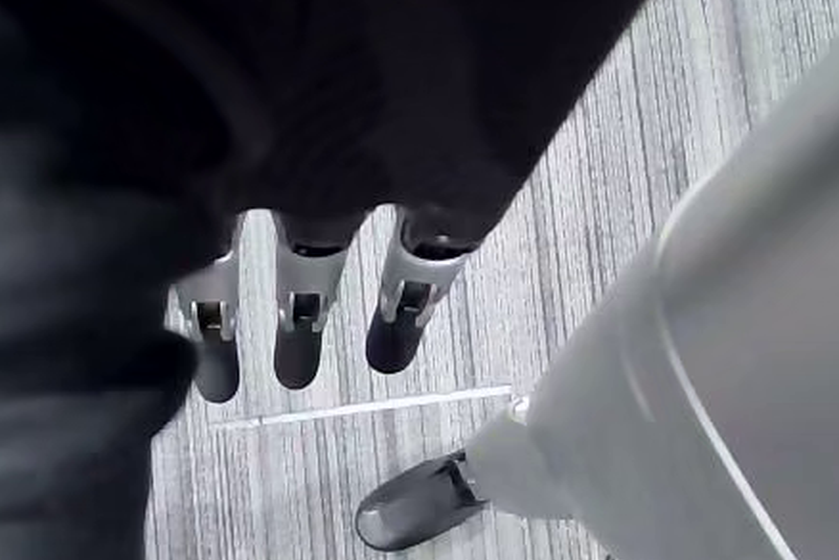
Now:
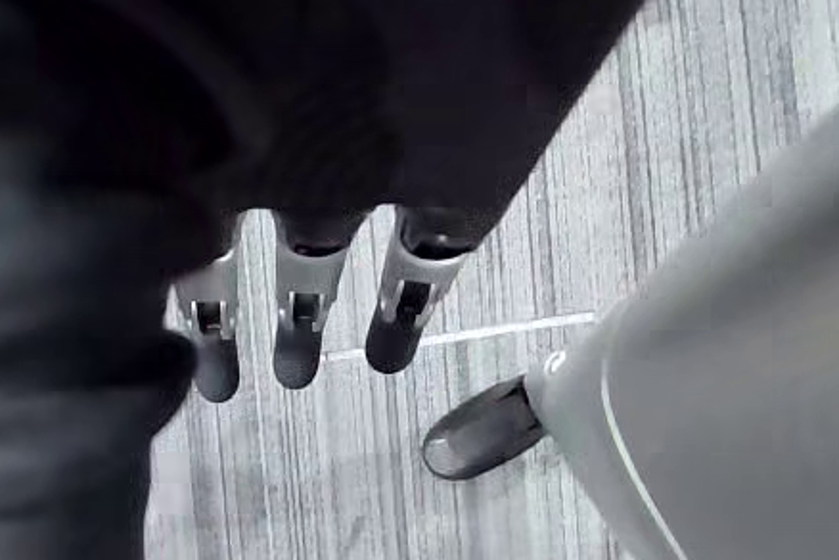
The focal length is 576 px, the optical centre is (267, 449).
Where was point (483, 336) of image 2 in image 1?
[409, 405]
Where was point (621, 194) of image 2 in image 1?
[532, 276]
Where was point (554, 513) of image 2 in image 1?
out of view
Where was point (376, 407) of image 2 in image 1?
[308, 471]
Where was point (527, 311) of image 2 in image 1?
[449, 383]
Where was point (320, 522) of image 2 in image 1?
out of view
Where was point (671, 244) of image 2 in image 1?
[580, 323]
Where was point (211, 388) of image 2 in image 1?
on the gripper
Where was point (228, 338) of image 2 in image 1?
on the gripper
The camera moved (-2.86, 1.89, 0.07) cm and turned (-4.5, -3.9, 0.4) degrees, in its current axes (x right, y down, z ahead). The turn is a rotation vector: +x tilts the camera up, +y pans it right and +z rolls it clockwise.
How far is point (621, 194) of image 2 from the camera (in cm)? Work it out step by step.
Same point in image 1: (532, 276)
Lens distortion: small
Corrected for the turn = (532, 276) rotated by (4.5, 3.9, -0.4) degrees = (588, 216)
Shift in x = 588 - 621 = -33 px
Pixels from centre = 588 - 267 = 321 px
Depth = (focal length * move right - pixels from centre * move ahead) / shift = (576 * (-2.86) - 321 * 0.07) / (-33) = (-1647.36 - 22.47) / (-33) = -1669.83 / (-33) = 50.6 cm
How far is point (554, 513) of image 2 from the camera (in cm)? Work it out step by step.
Same point in image 1: out of view, so can't triangulate
Depth by eye: about 54.6 cm
